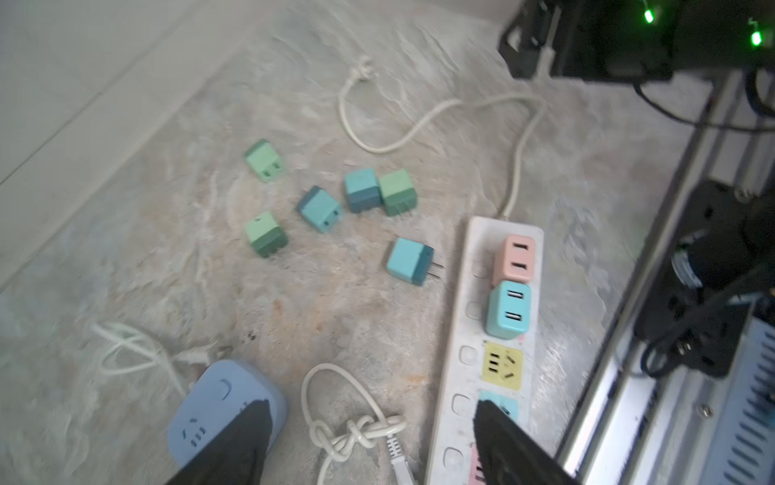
Centering the tool tip on the white power strip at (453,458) calls for a sideways translation of 0.071 m right.
To be level with the white power strip, the gripper must still advance 0.076 m.
To line the gripper up with the blue square socket block at (410,260), it needs to move 0.044 m right.
To grasp the blue cube socket at (319,207), the jaws have to slide left.
